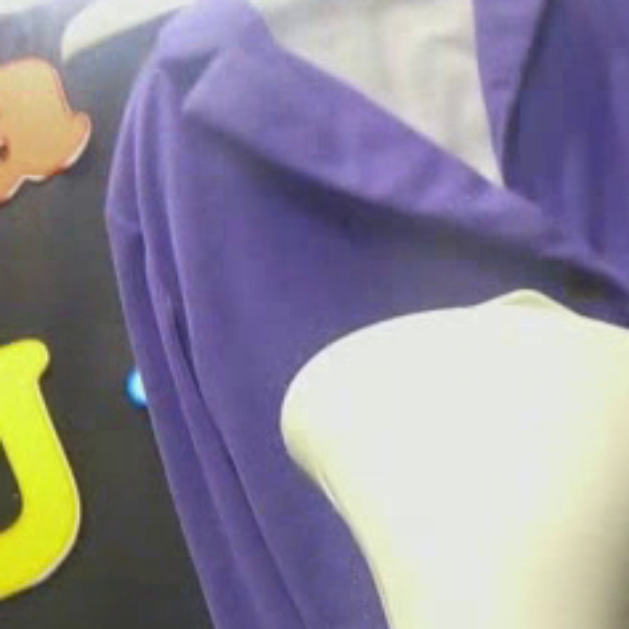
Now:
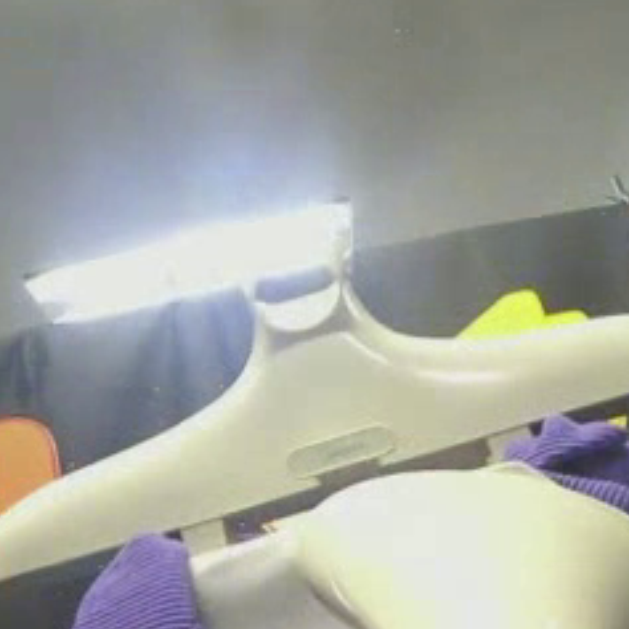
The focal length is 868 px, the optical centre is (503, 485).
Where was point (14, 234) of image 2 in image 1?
out of view
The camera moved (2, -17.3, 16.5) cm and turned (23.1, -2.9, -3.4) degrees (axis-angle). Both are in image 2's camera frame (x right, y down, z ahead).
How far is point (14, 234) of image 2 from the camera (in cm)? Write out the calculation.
Same point in image 1: out of view, so can't triangulate
Depth ~ 225.7 cm
